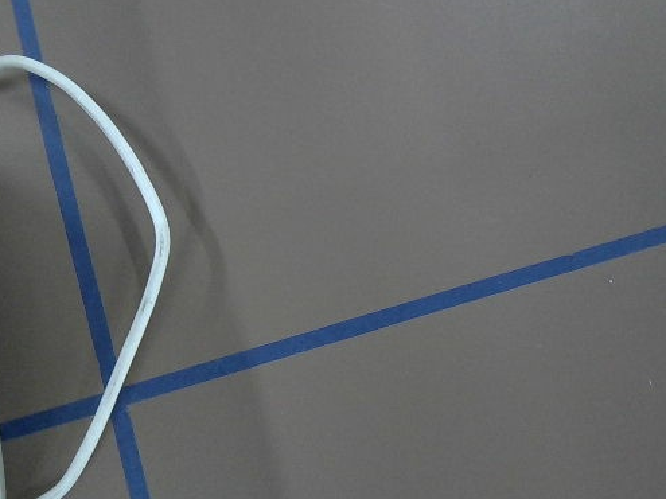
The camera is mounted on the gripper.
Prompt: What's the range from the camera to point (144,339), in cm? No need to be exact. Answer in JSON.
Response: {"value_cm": 35}

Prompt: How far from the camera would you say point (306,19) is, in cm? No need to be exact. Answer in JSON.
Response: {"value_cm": 38}

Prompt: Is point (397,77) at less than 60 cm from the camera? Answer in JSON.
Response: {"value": true}

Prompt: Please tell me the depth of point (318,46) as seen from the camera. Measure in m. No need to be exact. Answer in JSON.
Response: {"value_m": 0.38}

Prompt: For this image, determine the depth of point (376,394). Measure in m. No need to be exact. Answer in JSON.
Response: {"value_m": 0.35}

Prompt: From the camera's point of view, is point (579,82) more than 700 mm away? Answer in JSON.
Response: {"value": false}

